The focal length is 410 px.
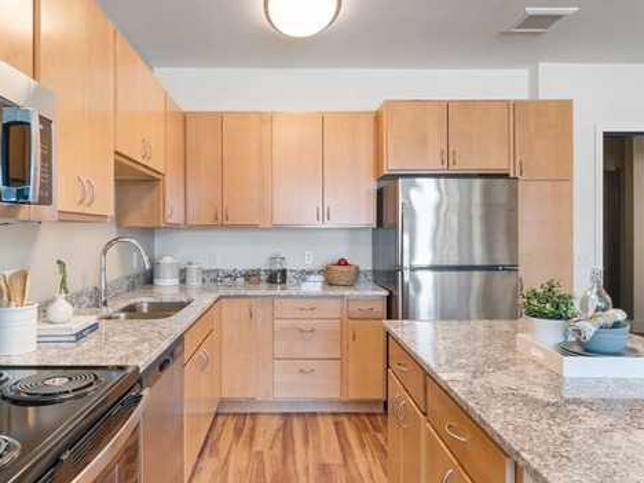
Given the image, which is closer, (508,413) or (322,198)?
(508,413)

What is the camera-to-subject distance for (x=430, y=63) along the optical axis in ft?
11.1

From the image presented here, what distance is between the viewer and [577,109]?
137 inches

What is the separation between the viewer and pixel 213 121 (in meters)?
3.11

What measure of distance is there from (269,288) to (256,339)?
1.31ft

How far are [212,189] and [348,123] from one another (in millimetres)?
1181

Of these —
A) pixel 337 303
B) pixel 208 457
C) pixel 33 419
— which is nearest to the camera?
pixel 33 419

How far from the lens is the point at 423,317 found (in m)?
2.80

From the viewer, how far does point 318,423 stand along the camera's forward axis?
2.81 meters

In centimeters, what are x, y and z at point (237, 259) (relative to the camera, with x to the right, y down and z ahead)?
(-74, 15, 345)

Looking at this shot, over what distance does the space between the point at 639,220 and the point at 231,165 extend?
3.38 metres

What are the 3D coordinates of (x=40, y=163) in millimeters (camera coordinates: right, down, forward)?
(-810, -226, 1108)

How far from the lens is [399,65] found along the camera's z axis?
3.39m

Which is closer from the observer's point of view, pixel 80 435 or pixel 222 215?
pixel 80 435

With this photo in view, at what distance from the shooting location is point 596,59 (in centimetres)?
343

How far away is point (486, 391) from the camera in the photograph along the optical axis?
3.43 ft

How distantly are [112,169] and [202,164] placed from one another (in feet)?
4.60

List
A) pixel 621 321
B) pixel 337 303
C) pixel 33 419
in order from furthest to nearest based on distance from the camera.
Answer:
1. pixel 337 303
2. pixel 621 321
3. pixel 33 419

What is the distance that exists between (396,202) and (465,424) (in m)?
1.94

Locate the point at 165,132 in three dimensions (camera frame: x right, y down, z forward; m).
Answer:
(-1.04, -0.72, 2.61)

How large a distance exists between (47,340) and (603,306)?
1.93 m

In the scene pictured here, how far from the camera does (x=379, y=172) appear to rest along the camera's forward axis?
3147mm

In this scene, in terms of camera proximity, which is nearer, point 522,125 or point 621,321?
point 621,321
